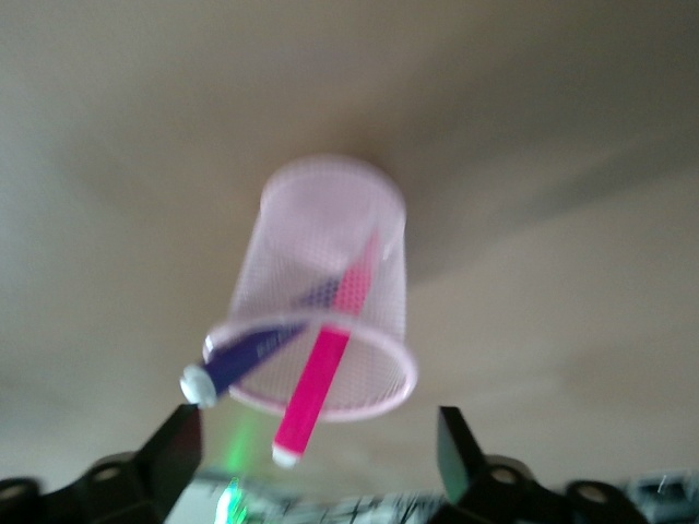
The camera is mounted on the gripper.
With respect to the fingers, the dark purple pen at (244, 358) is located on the left.
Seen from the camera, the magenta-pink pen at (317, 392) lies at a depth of 8 in.
